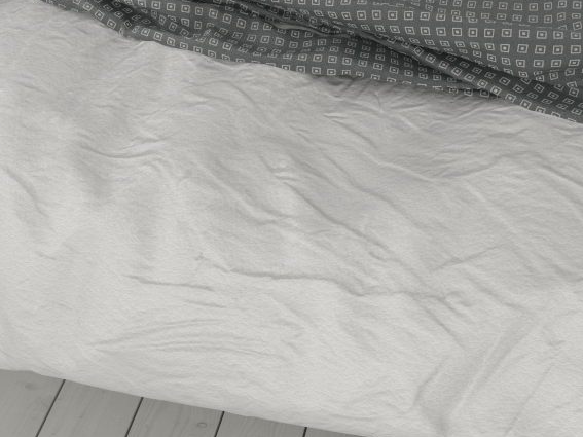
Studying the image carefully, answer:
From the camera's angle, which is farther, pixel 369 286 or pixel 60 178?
pixel 60 178

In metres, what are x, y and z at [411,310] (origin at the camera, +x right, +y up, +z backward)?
(0.14, -0.11, -1.09)

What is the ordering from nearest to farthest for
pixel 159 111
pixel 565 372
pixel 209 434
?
pixel 565 372, pixel 159 111, pixel 209 434

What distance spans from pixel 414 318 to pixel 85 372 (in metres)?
0.44

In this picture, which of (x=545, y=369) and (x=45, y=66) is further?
(x=45, y=66)

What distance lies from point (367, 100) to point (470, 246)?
0.30 meters

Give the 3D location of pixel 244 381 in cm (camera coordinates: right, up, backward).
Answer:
(-6, -20, -113)

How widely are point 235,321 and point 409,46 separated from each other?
50 centimetres

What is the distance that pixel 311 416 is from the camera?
1.12m

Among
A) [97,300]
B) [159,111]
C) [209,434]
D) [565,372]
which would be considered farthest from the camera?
[209,434]

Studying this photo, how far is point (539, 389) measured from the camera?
43.2 inches

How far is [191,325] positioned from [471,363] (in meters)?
0.35

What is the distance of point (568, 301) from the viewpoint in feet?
3.55

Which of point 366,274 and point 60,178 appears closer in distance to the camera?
point 366,274

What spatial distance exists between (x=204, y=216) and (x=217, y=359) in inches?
7.2

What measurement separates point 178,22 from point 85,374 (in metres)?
0.54

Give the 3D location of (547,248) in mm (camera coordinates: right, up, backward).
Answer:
(314, -37, -1115)

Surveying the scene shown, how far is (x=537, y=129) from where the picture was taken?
1242 millimetres

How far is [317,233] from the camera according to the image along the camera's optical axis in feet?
3.74

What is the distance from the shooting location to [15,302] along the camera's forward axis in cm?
120

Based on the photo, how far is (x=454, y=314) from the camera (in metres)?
1.09

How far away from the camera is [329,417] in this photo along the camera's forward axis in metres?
1.11

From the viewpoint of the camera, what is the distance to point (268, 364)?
1.12 m
